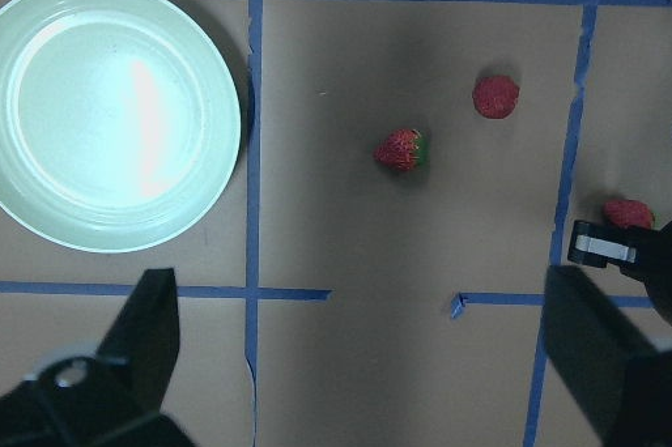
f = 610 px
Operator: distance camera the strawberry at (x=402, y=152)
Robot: 428 millimeters
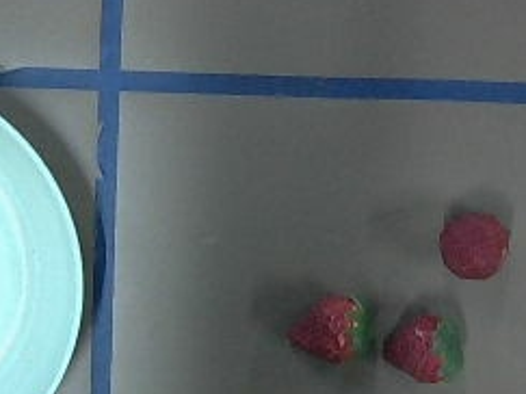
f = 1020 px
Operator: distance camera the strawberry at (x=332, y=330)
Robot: 458 millimeters
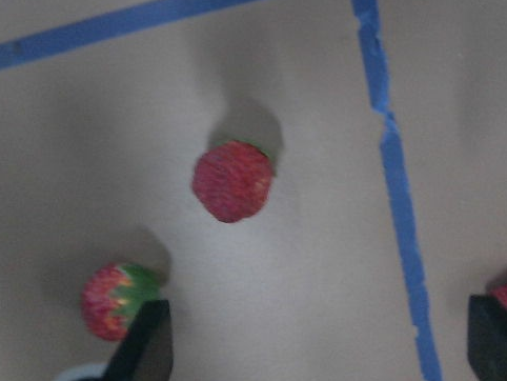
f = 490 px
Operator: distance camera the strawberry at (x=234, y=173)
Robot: 178 millimeters
